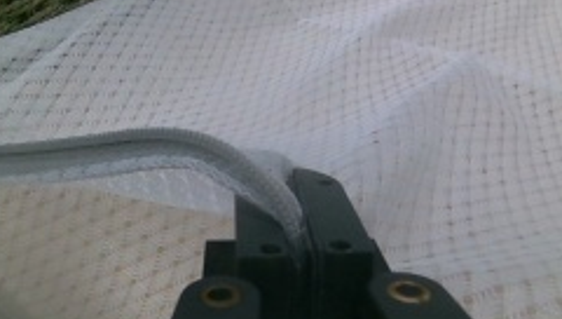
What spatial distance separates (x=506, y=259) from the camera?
0.168 m

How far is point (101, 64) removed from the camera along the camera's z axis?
232 millimetres

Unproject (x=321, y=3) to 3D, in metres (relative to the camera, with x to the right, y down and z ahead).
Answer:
(0.022, -0.087, 0.293)

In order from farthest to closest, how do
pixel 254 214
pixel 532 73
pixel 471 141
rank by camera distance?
pixel 532 73 > pixel 471 141 > pixel 254 214

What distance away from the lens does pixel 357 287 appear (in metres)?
0.079

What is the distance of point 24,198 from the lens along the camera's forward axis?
0.562ft

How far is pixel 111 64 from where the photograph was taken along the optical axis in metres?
0.233

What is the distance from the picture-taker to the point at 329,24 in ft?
0.911

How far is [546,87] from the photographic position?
9.64 inches

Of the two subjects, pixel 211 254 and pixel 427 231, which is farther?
pixel 427 231

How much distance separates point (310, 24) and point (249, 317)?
0.232 m

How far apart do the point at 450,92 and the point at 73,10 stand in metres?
0.189

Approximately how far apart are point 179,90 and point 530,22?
0.194 metres

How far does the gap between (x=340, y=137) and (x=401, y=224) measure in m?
0.048

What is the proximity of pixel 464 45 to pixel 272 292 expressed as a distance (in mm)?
226

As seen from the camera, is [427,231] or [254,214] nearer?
[254,214]

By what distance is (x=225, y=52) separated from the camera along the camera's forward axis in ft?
0.842

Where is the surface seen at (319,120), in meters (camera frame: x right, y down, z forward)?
(0.016, -0.016, 0.221)

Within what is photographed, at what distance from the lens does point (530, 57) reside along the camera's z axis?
0.869 feet

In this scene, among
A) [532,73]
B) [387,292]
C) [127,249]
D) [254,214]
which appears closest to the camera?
[387,292]

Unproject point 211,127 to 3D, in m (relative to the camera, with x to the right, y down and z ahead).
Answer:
(-0.030, -0.013, 0.217)

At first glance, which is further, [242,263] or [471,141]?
[471,141]

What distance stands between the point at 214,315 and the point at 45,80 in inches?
7.31
